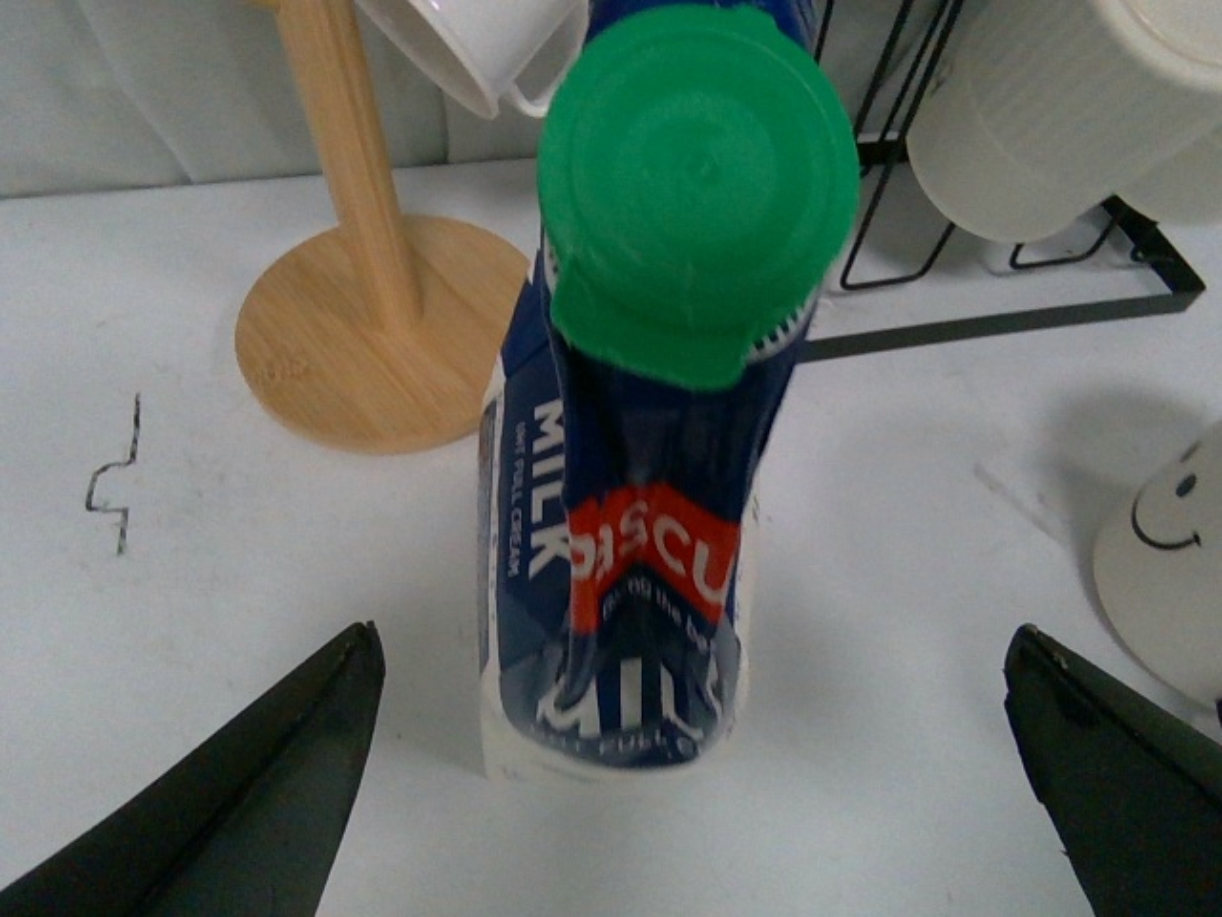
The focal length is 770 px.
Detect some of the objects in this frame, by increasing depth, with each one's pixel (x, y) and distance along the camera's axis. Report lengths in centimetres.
1. white mug: [1043, 111]; 22.9 cm
2. white cup with face: [1158, 560]; 24.3 cm
3. wooden mug stand: [382, 331]; 30.3 cm

